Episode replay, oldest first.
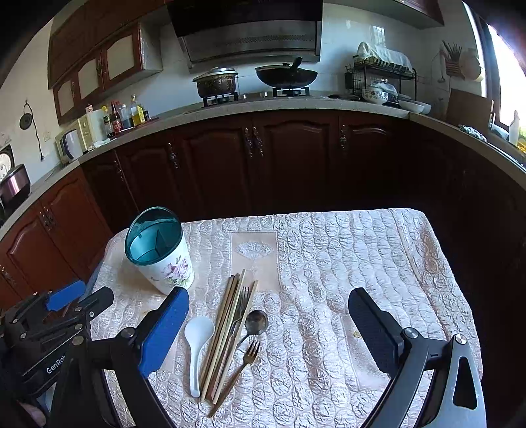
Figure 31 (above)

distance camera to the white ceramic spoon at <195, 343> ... 293 mm
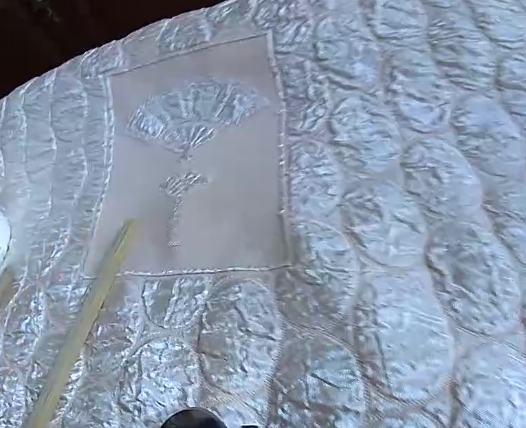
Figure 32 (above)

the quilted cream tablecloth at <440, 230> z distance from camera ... 146 mm
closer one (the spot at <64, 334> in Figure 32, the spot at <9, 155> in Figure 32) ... The spot at <64, 334> in Figure 32
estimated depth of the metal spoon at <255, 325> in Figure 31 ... 301 mm
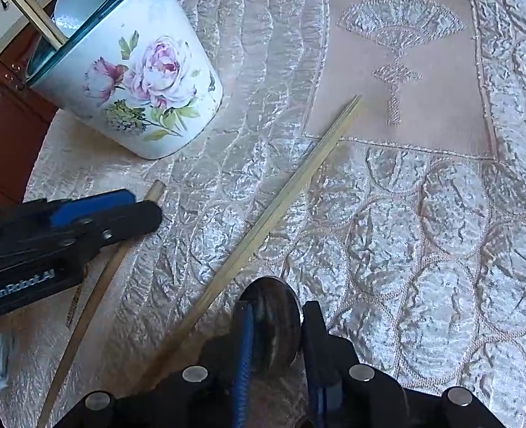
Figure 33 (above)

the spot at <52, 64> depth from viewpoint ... 137 mm
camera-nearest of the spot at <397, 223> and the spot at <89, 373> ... The spot at <397, 223>
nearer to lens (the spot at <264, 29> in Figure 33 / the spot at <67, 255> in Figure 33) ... The spot at <67, 255> in Figure 33
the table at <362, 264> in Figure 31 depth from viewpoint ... 382 mm
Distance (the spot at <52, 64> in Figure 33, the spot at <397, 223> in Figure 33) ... 195 mm
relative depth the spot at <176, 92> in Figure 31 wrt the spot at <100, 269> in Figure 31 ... 735 mm
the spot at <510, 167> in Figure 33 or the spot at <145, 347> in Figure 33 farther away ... The spot at <145, 347> in Figure 33
